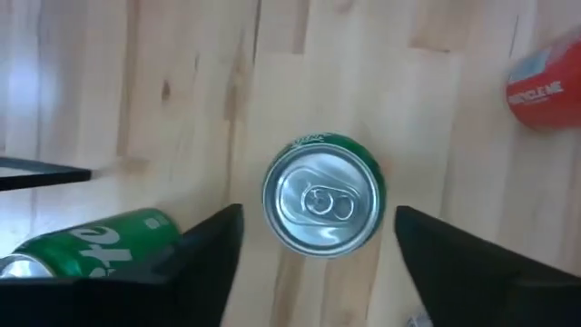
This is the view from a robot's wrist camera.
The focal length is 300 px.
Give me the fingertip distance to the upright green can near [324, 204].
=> 28 millimetres
